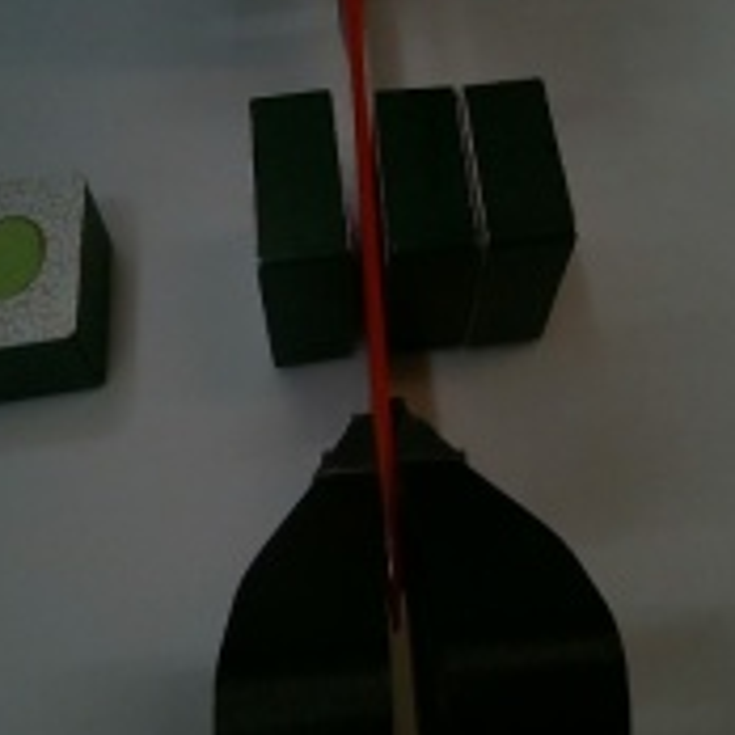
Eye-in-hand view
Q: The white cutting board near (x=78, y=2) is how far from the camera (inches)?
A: ~7.4in
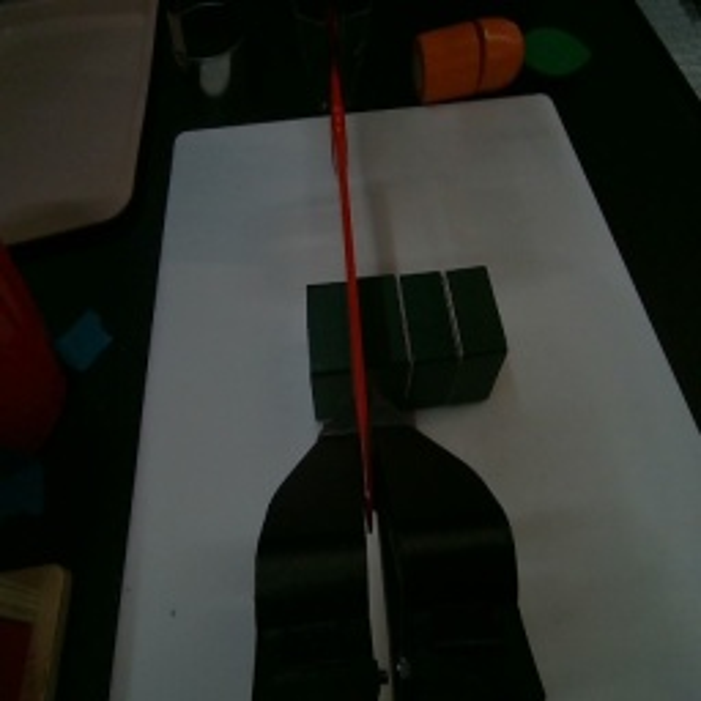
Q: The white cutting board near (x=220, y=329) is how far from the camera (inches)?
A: ~9.5in
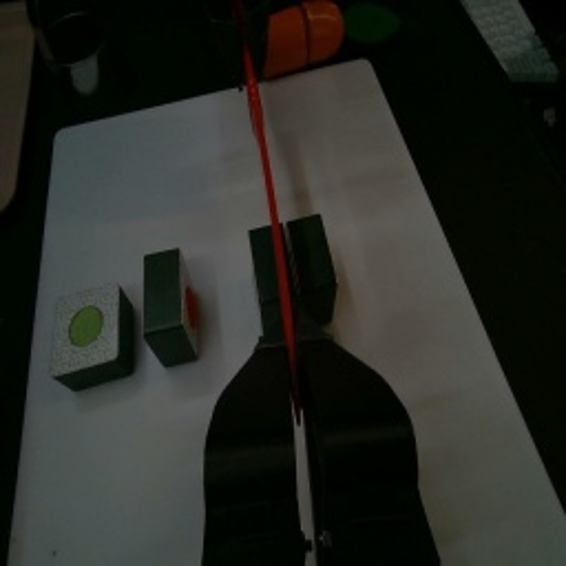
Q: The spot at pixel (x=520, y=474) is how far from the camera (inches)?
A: ~6.9in
